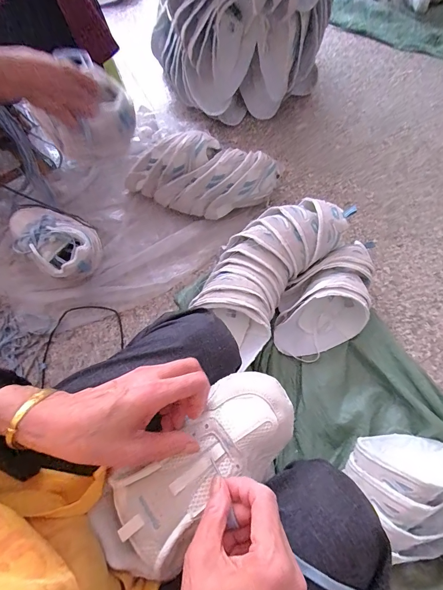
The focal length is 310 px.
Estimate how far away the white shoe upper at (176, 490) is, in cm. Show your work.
Endpoints: (278, 381), (107, 561)
Real size ≈ 24.6 cm
Apparent size = √((278 - 107)² + (561 - 381)²) = 248 px
Distance = focal length × real size / apparent size = 310 × 24.6 / 248 = 30.8 cm
